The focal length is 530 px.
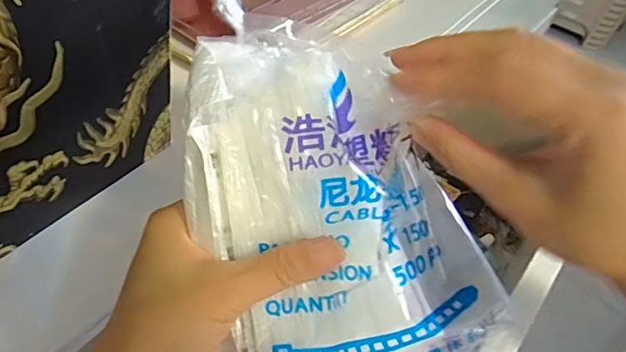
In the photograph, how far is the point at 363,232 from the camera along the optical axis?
24.8 cm

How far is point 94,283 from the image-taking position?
11.32 inches

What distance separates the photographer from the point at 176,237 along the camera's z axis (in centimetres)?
24.4

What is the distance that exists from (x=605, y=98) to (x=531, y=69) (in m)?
0.027

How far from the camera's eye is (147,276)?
9.14 inches

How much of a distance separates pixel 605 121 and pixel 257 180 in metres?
0.138

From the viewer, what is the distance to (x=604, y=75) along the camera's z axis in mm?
218

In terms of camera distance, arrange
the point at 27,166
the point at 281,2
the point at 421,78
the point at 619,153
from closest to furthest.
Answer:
the point at 619,153 → the point at 421,78 → the point at 27,166 → the point at 281,2

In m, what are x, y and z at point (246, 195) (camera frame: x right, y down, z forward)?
(-0.033, 0.010, 0.251)

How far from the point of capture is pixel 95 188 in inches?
12.77

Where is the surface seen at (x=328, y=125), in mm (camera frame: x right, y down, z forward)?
(6, -23, 241)

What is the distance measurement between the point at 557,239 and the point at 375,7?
0.366 metres

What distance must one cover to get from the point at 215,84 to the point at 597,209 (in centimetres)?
16.2

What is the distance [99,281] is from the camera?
0.289 m

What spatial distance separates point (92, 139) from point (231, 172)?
110 millimetres

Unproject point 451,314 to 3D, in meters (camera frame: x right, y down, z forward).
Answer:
(0.056, 0.058, 0.233)

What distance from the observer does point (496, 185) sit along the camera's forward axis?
24.7 cm

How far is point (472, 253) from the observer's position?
0.852 ft

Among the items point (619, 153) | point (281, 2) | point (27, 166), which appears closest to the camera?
point (619, 153)

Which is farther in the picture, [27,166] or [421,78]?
[27,166]

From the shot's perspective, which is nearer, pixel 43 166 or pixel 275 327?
pixel 275 327

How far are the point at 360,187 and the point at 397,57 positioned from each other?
0.224ft

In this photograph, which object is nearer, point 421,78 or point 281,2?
point 421,78
